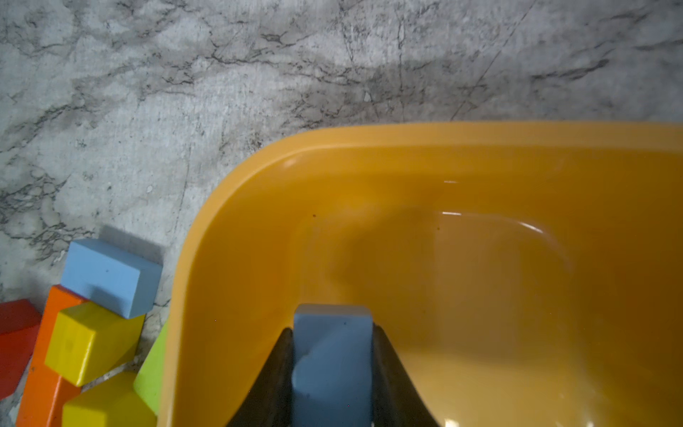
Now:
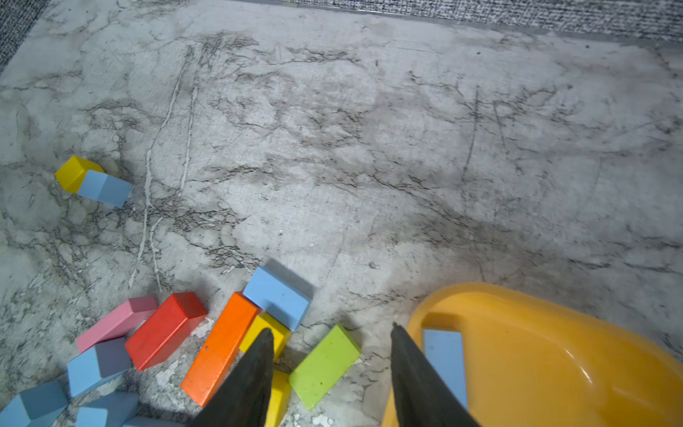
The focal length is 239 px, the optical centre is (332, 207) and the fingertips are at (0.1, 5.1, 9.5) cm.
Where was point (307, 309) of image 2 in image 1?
[157, 281]
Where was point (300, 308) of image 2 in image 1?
[131, 283]
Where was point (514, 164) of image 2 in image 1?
out of view
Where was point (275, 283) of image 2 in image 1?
[96, 258]
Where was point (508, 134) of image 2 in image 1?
out of view
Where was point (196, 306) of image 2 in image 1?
[28, 316]
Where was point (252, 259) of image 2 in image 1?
[82, 235]
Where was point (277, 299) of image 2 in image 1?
[101, 279]
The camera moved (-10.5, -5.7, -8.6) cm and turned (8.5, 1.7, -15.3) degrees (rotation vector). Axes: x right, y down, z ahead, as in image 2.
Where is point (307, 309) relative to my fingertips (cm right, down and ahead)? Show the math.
Same point in image 1: (157, 281)
Lens distortion: small
Without the rotation = (157, 281) rotated by (-8.5, -1.7, 15.3) degrees = (118, 269)
Parallax in x = 118 − 307 = -189 px
Pixels from centre = 118 − 332 = -214 px
Depth = (focal length × move right − pixels from centre × move ahead) / parallax = (239 × (-10.5) − (-214) × (-8.6)) / (-189) = (-2509.5 − 1840.4) / (-189) = -4349.9 / (-189) = 23.0 cm
Right of the camera ≈ -2.4 cm
Down from the camera ≈ 9.2 cm
From the fingertips = (right, down, depth) − fingertips = (-2.4, 9.2, 23.0) − (0.1, 5.1, 9.5) = (-2.5, 4.1, 13.5) cm
Would closing now pinch that exact spot? no
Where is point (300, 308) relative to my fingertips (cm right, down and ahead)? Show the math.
Same point in image 1: (131, 283)
Lens distortion: small
Without the rotation = (131, 283) rotated by (-8.5, -1.7, 15.3) degrees = (91, 264)
Parallax in x = 91 − 300 = -209 px
Pixels from centre = 91 − 332 = -241 px
Depth = (focal length × move right − pixels from centre × move ahead) / parallax = (239 × (-10.5) − (-241) × (-8.6)) / (-209) = (-2509.5 − 2072.6) / (-209) = -4582.1 / (-209) = 21.9 cm
Right of the camera ≈ -3.0 cm
Down from the camera ≈ 8.7 cm
From the fingertips = (right, down, depth) − fingertips = (-3.0, 8.7, 21.9) − (0.1, 5.1, 9.5) = (-3.1, 3.6, 12.4) cm
Would closing now pinch that exact spot? no
